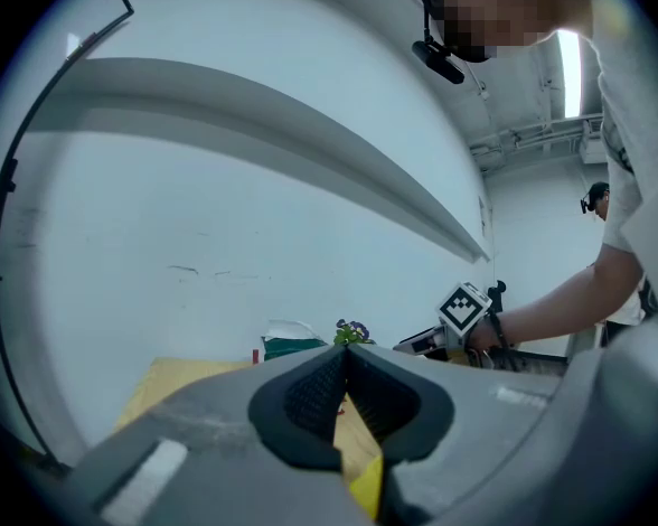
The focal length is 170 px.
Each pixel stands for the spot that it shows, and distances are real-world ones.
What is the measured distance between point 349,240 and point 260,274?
35.8 centimetres

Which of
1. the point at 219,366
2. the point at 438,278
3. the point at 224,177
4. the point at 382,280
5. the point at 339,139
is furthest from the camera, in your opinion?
the point at 438,278

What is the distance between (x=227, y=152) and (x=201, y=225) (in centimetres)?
23.3

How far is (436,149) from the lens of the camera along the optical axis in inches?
34.20

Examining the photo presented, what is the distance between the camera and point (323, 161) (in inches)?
23.37

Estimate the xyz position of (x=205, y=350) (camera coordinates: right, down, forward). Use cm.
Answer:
(-34.4, 24.3, 38.4)

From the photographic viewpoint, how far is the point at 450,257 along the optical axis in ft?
4.144

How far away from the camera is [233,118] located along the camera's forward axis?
0.407m

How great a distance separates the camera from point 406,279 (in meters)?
0.870

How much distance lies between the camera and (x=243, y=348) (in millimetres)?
442

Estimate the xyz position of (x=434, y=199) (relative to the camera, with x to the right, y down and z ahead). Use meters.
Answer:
(0.572, -0.345, 0.783)

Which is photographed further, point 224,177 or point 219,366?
point 224,177

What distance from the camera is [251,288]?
46.5 centimetres

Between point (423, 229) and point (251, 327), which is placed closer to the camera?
point (251, 327)

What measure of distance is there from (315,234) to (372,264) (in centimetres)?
29.8

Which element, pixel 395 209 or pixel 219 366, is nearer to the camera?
pixel 219 366

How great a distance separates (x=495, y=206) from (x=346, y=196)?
3.016 meters

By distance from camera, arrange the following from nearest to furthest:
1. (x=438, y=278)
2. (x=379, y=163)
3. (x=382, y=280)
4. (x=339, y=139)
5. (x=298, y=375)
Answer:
(x=298, y=375) < (x=339, y=139) < (x=379, y=163) < (x=382, y=280) < (x=438, y=278)

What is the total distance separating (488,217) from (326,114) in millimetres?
2906

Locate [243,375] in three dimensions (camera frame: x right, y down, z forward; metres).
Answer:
(-0.041, 0.053, 0.067)

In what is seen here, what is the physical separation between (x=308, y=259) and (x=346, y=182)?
1.172ft

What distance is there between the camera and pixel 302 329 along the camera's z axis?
39.0 centimetres

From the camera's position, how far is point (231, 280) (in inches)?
17.16
